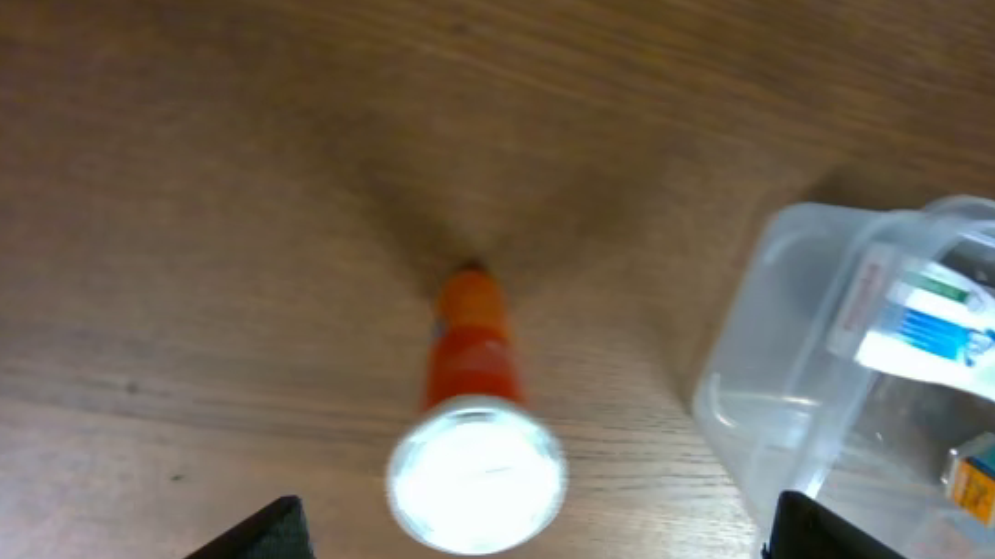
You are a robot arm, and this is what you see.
1. Operator question: is the container seen at (823, 427) to the gripper's left in this view? Answer yes or no.
No.
2. Quick one: fingertip distance to the orange tube? In m, please. A rough figure will do.
Roughly 0.06 meters.
3. How far in front of the end effector tip, along its axis, is the container seen at (823, 427)? In m, please. A rough figure will do.
Roughly 0.07 meters.
